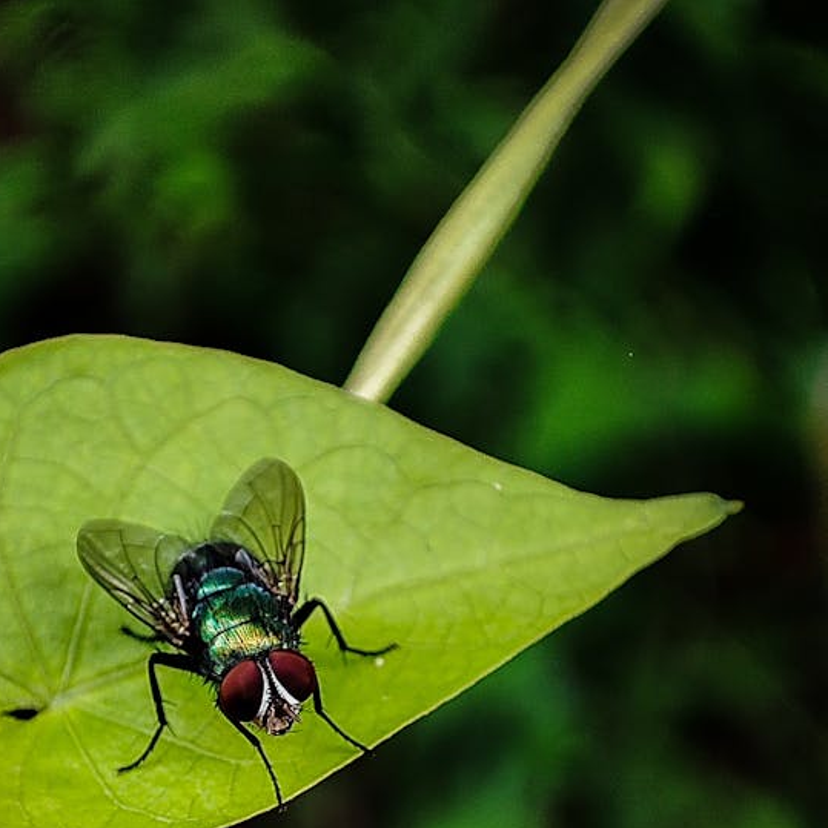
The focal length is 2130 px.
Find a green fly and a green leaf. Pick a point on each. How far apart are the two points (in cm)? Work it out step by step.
Green fly: at (226, 606), depth: about 8.3 cm
Green leaf: at (174, 464), depth: about 7.0 cm
Difference in the image plane: about 0.5 cm
Depth difference = 8.3 - 7.0 = 1.3 cm
Total distance = sqrt(difference in the image plane^2 + depth difference^2) = sqrt(0.5^2 + 1.3^2) = 1.4 cm
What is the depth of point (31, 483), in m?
0.070
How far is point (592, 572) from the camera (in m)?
0.065
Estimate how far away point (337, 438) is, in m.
0.068
